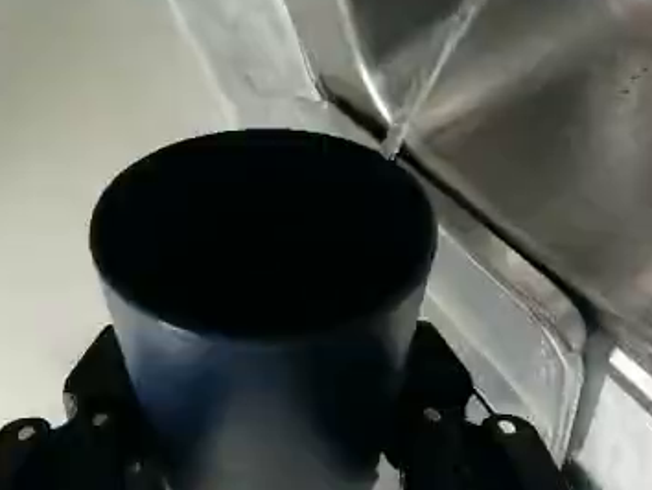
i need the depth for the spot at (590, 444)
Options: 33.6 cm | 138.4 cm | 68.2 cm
33.6 cm

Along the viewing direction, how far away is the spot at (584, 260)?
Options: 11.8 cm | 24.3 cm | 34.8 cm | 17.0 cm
24.3 cm

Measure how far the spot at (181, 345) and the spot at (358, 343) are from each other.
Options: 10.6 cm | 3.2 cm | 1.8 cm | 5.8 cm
3.2 cm

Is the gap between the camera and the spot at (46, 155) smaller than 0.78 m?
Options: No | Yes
Yes

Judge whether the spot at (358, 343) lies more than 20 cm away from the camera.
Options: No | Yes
No

